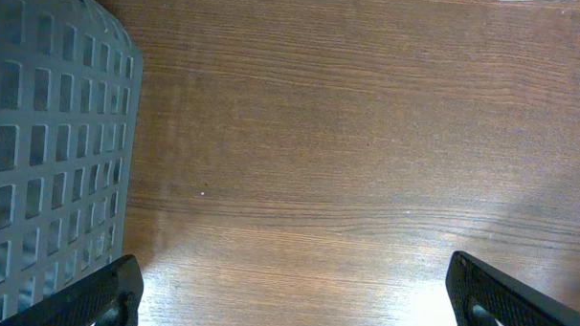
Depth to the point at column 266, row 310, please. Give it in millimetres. Maybe 389mm.
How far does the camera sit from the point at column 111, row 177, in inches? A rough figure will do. Its depth is about 13in.
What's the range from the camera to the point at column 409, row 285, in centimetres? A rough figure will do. The point at column 409, row 285 sits about 38cm away.
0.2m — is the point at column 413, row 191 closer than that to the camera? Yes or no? No
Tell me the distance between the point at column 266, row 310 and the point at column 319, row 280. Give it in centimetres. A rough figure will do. The distance is about 8cm.
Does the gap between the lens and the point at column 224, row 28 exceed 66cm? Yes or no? No
